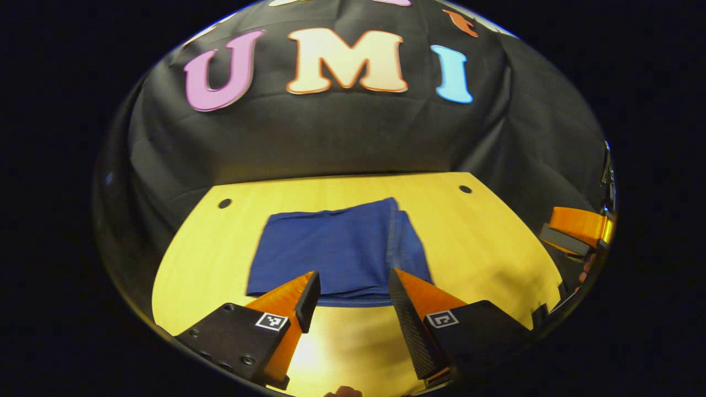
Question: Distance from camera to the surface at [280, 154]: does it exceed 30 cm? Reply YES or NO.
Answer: YES

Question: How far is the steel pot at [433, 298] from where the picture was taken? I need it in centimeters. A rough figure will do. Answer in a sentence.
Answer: The camera can't see the steel pot from here.

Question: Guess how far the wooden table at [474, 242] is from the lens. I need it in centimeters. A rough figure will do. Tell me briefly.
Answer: Depth: 35 cm.

